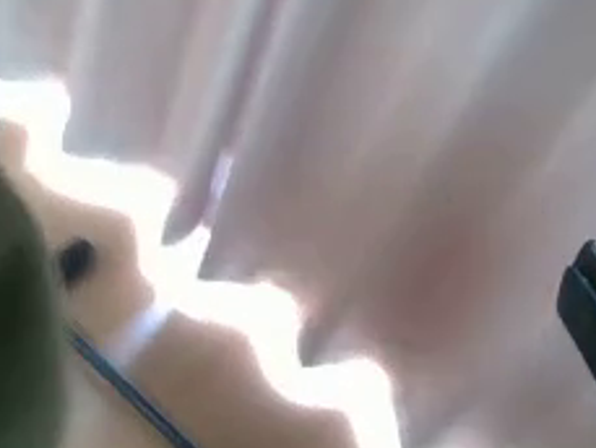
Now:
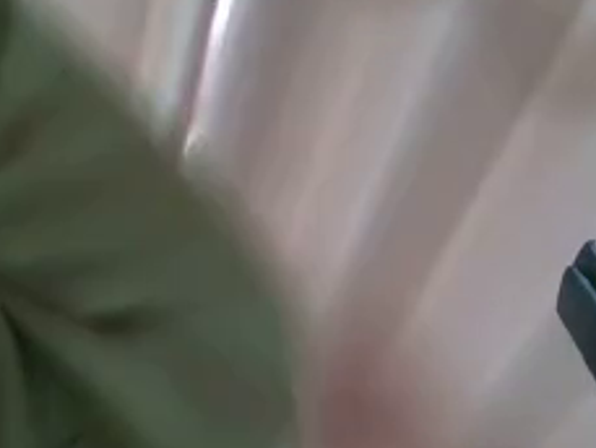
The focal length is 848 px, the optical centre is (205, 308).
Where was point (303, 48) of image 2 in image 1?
out of view
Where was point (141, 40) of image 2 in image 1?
out of view
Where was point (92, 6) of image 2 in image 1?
out of view
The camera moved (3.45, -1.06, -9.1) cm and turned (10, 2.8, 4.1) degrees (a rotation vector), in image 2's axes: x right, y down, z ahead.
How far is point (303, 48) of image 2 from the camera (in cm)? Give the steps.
In image 1: out of view, so can't triangulate
Estimated depth ≈ 68.8 cm
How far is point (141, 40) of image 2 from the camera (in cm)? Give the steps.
In image 1: out of view, so can't triangulate
Estimated depth ≈ 77.3 cm
